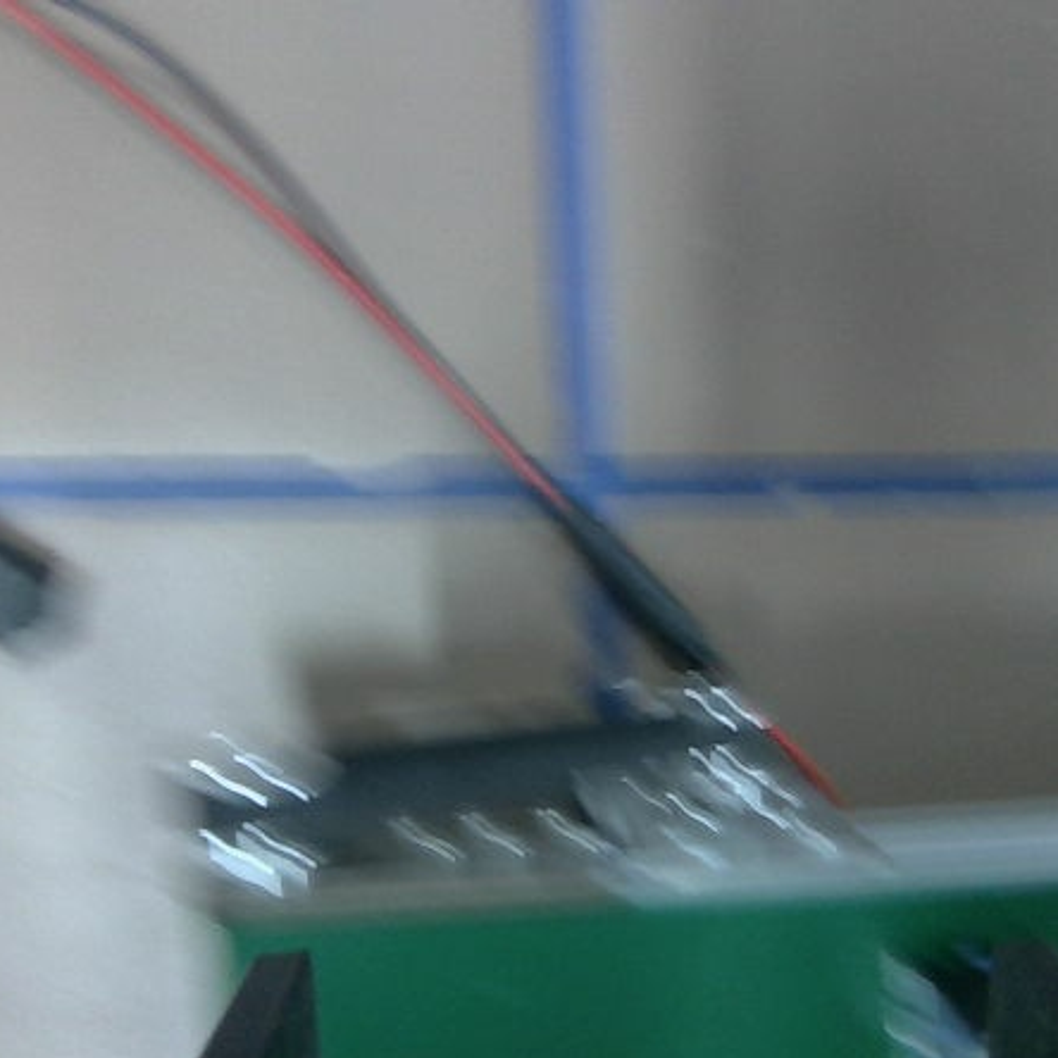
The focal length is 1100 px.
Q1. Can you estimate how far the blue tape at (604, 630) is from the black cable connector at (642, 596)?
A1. My estimate is 0.014 m.

